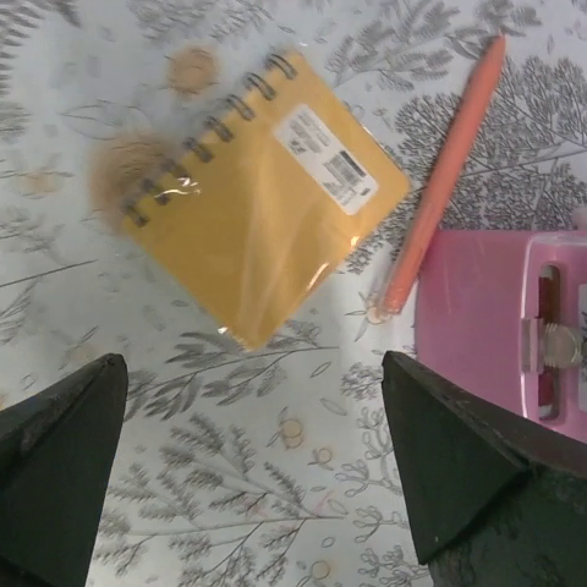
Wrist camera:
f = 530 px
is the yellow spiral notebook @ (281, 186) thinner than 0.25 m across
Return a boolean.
True
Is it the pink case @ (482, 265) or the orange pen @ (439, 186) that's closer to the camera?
The pink case.
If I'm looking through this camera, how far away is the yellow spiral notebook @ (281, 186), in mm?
Looks like 229 mm.
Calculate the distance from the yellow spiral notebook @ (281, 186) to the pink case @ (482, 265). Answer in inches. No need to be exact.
It comes to 3 in.
